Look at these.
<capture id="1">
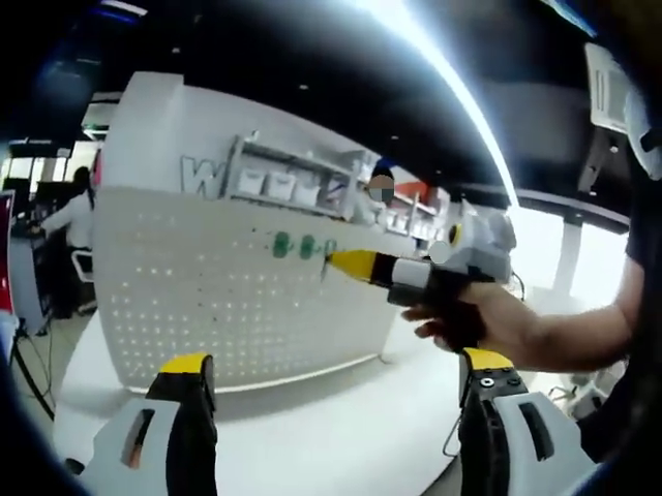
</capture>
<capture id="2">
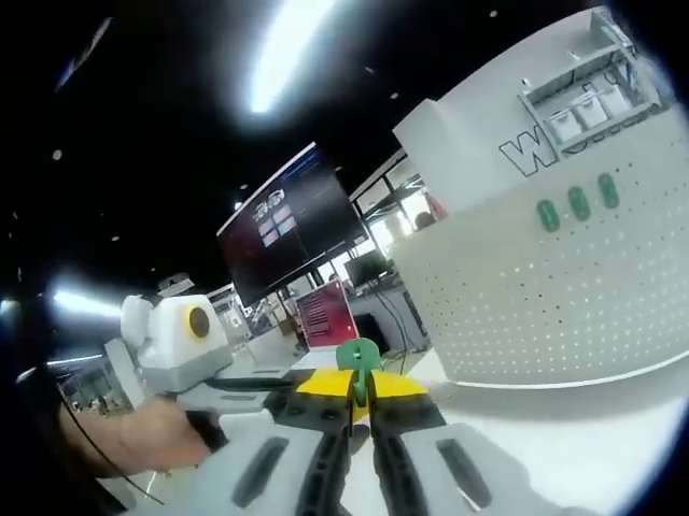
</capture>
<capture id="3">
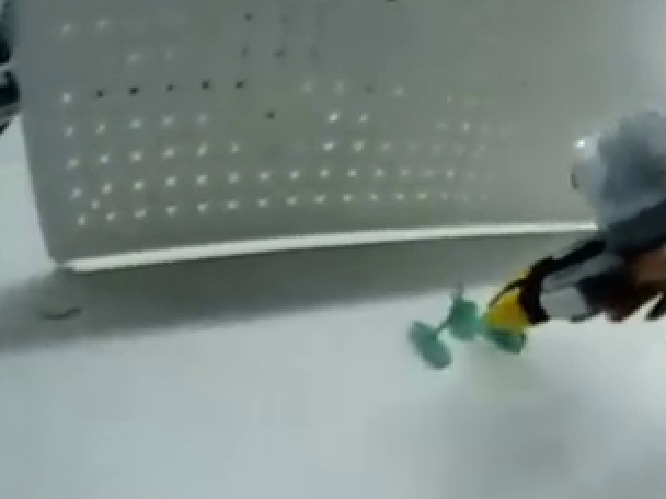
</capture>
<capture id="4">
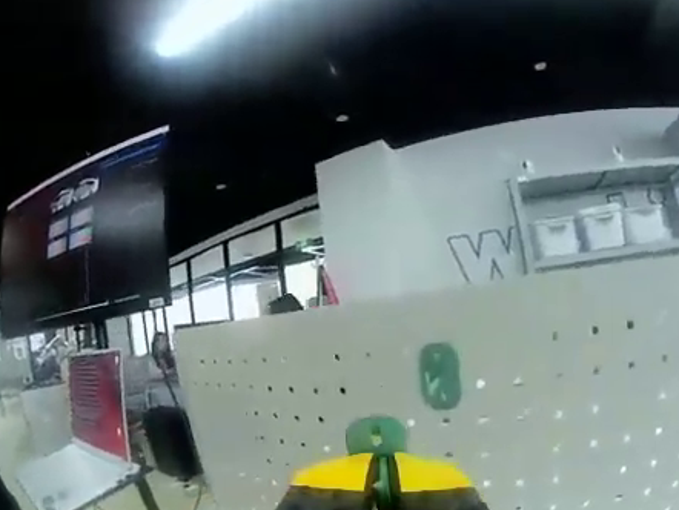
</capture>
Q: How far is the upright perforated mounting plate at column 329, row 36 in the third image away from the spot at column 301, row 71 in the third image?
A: approx. 1.3 inches
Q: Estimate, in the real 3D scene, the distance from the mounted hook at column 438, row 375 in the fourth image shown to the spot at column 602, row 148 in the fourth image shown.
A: approx. 116.1 inches
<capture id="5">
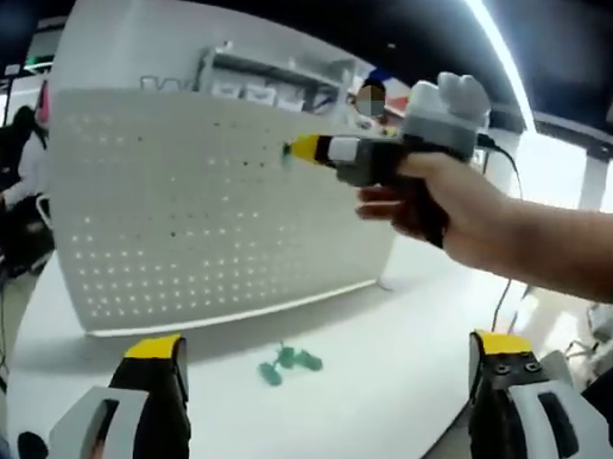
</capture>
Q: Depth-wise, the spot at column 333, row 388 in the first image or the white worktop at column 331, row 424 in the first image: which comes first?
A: the white worktop at column 331, row 424 in the first image
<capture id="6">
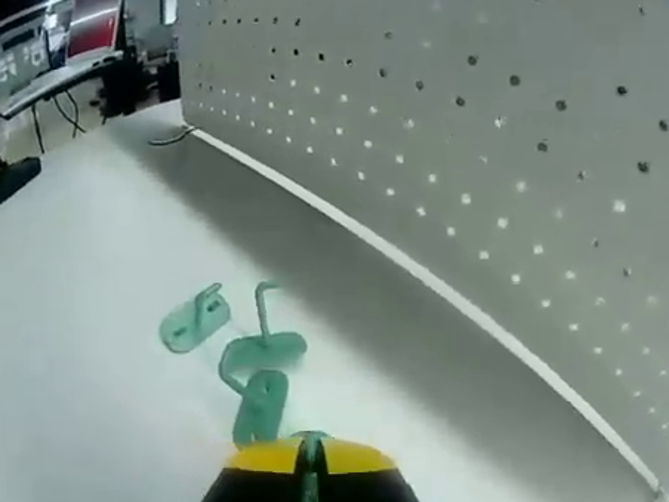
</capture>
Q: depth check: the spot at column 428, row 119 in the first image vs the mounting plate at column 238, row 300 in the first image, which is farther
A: the spot at column 428, row 119 in the first image
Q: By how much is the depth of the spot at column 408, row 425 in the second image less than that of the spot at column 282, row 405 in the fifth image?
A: 9.0 inches
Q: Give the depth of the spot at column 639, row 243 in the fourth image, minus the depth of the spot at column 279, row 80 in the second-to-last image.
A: -46.2 inches
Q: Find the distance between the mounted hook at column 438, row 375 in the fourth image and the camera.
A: approx. 7.6 inches
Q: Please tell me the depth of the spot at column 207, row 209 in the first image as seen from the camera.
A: approx. 10.8 inches
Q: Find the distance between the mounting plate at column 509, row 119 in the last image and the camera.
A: approx. 5.3 inches
